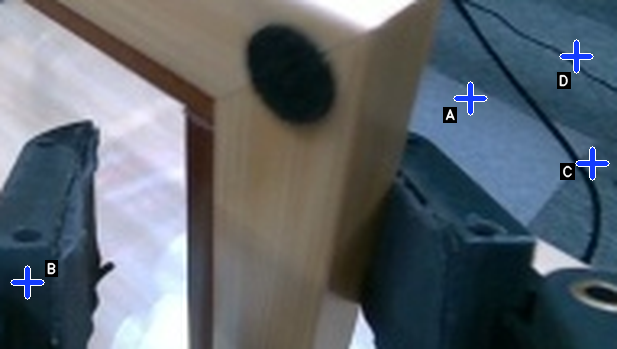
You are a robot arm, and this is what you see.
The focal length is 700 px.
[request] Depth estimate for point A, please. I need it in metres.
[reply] Looks like 1.47 metres.
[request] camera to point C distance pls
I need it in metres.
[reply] Roughly 1.37 metres from the viewpoint.
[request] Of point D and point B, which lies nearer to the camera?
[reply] Point B is closer to the camera.
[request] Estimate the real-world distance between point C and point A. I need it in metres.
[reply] Close to 0.24 metres.
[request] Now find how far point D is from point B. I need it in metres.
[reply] Straight line: 1.62 metres.
